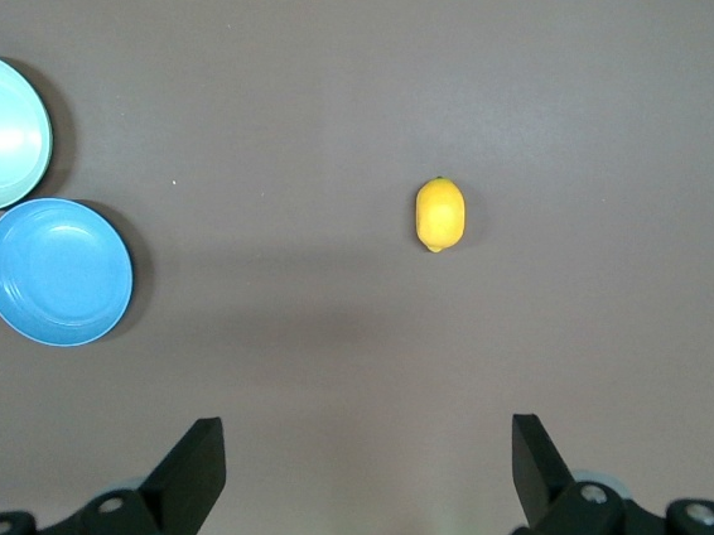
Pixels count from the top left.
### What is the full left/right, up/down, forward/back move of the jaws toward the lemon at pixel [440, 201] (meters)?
0.062m right, then 0.065m up, then 0.425m forward

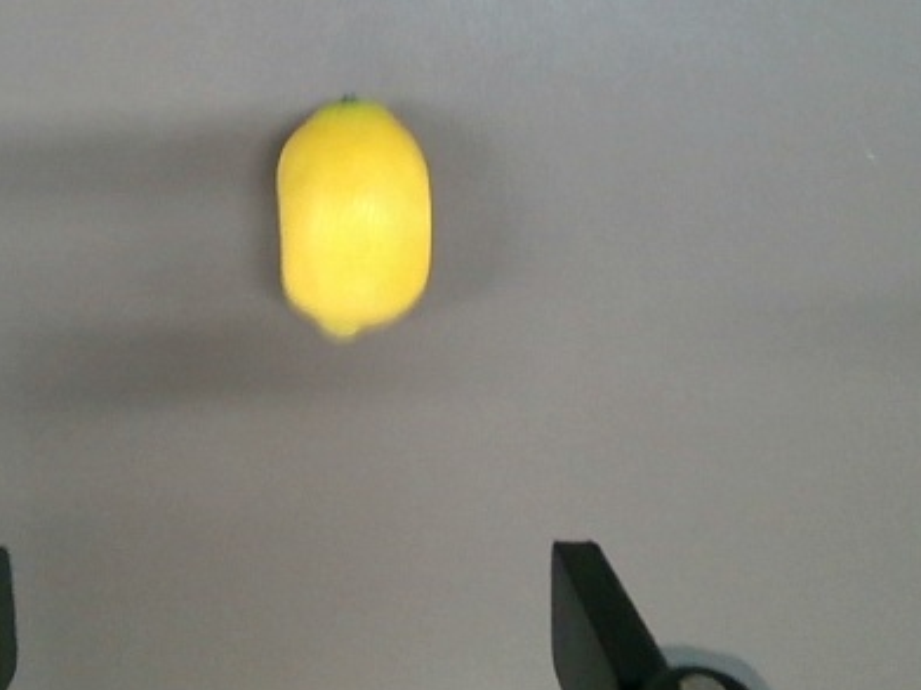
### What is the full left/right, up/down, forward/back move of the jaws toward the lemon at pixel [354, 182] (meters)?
0.016m right, then 0.057m up, then 0.162m forward

